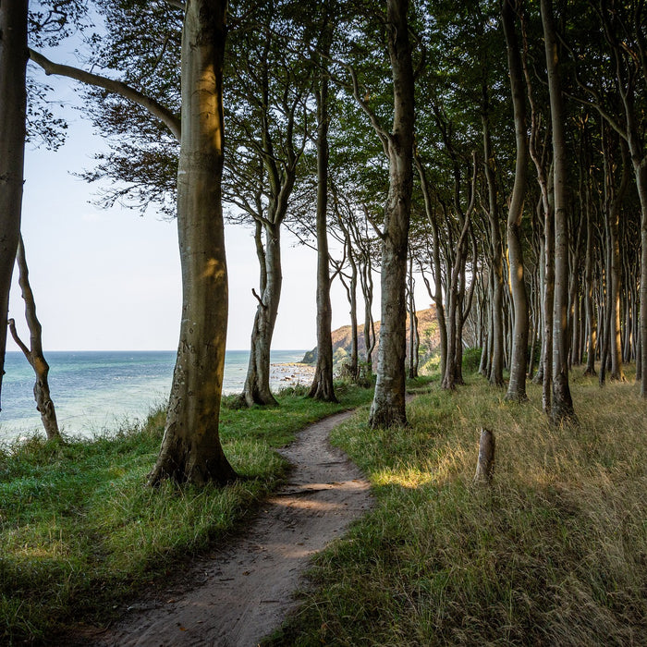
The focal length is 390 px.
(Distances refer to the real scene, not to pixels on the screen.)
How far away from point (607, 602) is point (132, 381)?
155ft

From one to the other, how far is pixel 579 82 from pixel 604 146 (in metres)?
3.78

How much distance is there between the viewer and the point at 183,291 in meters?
5.54

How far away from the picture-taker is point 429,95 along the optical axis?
13.3m

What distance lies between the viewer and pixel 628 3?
32.7ft

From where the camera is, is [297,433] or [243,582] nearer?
[243,582]

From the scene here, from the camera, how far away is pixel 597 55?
11.3m

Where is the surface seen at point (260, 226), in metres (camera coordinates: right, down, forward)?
(-2.59, -3.95, 16.06)

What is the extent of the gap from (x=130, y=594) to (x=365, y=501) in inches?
114

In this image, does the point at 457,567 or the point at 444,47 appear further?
the point at 444,47

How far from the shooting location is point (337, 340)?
261 feet

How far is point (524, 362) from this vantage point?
33.7ft

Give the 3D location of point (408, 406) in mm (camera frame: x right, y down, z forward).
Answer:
(2467, 2387, 11320)

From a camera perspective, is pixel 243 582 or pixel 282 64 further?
pixel 282 64

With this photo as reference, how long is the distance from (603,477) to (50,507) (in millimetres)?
6362

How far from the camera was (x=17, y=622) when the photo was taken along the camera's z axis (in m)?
2.72

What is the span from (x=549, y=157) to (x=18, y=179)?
1394 centimetres

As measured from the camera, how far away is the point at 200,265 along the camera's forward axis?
17.9 feet

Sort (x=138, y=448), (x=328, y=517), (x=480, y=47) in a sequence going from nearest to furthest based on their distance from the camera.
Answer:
(x=328, y=517) → (x=138, y=448) → (x=480, y=47)

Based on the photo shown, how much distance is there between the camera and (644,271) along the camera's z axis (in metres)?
9.48

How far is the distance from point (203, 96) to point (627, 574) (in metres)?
6.82

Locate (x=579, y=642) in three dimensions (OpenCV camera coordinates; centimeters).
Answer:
(144, 179, 221)

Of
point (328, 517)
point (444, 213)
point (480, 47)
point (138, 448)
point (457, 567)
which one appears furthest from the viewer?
point (444, 213)
